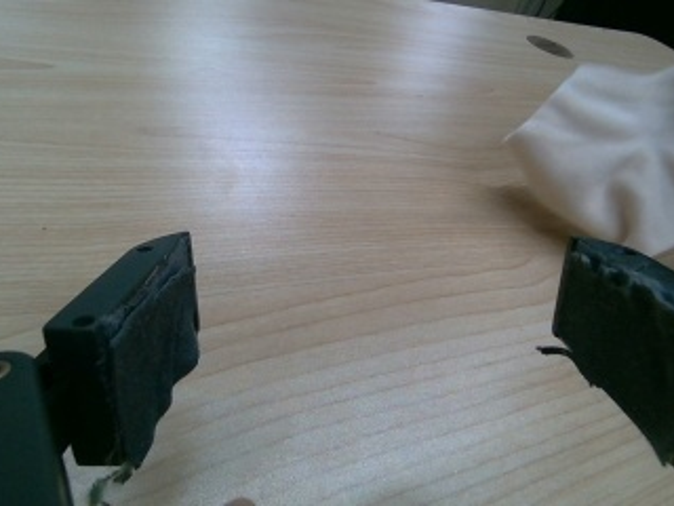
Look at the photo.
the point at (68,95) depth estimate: 0.198 metres
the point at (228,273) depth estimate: 0.152 metres
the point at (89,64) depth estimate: 0.220 metres
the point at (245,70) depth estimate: 0.256 metres
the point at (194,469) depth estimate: 0.108 metres
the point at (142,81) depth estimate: 0.221 metres
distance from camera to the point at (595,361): 0.088 metres
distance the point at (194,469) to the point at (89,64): 0.202 metres
